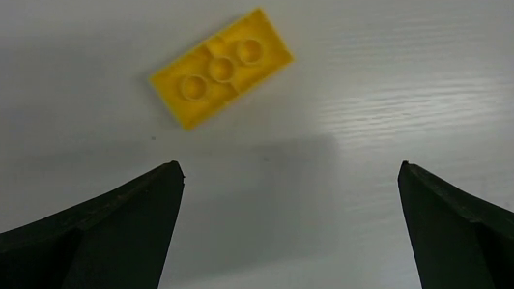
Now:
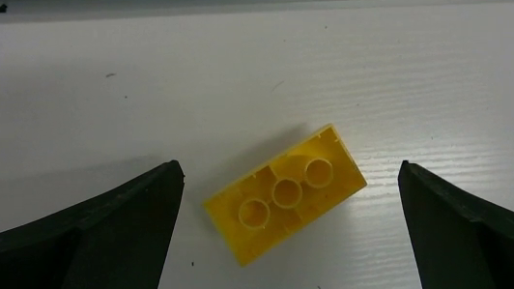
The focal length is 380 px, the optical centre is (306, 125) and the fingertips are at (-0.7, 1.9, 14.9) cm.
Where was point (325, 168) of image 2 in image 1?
[256, 47]
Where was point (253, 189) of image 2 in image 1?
[193, 67]
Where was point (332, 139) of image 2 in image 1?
[262, 20]
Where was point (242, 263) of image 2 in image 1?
[186, 128]
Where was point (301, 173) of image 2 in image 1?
[235, 52]
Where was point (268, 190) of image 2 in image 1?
[206, 68]
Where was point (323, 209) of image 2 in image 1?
[255, 83]
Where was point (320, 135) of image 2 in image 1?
[249, 17]
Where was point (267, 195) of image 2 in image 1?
[205, 72]
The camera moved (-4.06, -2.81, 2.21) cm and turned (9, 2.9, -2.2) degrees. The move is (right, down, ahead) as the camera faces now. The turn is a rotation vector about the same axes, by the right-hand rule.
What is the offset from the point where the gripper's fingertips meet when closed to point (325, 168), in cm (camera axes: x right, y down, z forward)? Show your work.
In image 1: (256, 47)
Lens distortion: small
With the camera's turn undone = (256, 47) rotated by (-9, -2.9, 2.2) degrees = (239, 105)
Parallax in x = 239 − 325 = -86 px
Pixels from centre = 239 − 306 = -67 px
Depth = (focal length × move right − pixels from centre × move ahead) ÷ parallax = (380 × (-4.06) − (-67) × 2.21) ÷ (-86) = (-1542.8 − (-148.07)) ÷ (-86) = -1394.73 ÷ (-86) = 16.2 cm
Right of the camera = (x − centre x) × depth ÷ focal length = (325 − 306) × 16.2 ÷ 380 = 0.8 cm
Down from the camera = (y − centre y) × depth ÷ focal length = (168 − 125) × 16.2 ÷ 380 = 1.8 cm
From the fingertips = (right, down, depth) − fingertips = (0.8, 1.8, 16.2) − (-0.7, 1.9, 14.9) = (1.5, -0.1, 1.3) cm
If I closed now, would that point be between the fingertips? maybe
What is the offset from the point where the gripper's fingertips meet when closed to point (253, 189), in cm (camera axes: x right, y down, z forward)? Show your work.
In image 1: (193, 67)
Lens distortion: small
With the camera's turn undone = (193, 67) rotated by (-9, -2.9, 2.2) degrees = (174, 122)
Parallax in x = 174 − 253 = -79 px
Pixels from centre = 174 − 306 = -132 px
Depth = (focal length × move right − pixels from centre × move ahead) ÷ parallax = (380 × (-4.06) − (-132) × 2.21) ÷ (-79) = (-1542.8 − (-291.72)) ÷ (-79) = -1251.08 ÷ (-79) = 15.8 cm
Right of the camera = (x − centre x) × depth ÷ focal length = (253 − 306) × 15.8 ÷ 380 = -2.2 cm
Down from the camera = (y − centre y) × depth ÷ focal length = (189 − 125) × 15.8 ÷ 380 = 2.7 cm
From the fingertips = (right, down, depth) − fingertips = (-2.2, 2.7, 15.8) − (-0.7, 1.9, 14.9) = (-1.5, 0.8, 0.9) cm
If I closed now, would that point be between the fingertips? maybe
